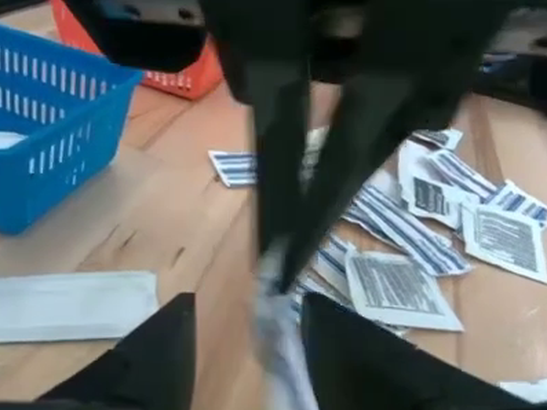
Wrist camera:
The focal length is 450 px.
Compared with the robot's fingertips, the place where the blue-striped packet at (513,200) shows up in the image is higher.
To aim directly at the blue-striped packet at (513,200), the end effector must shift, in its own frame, down.
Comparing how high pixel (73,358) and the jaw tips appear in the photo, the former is lower.
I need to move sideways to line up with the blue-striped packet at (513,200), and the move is 198 millimeters right.
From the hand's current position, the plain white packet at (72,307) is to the left.
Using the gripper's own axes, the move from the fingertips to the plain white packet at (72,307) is 70 millimeters left, 38 millimeters down and 74 millimeters forward.
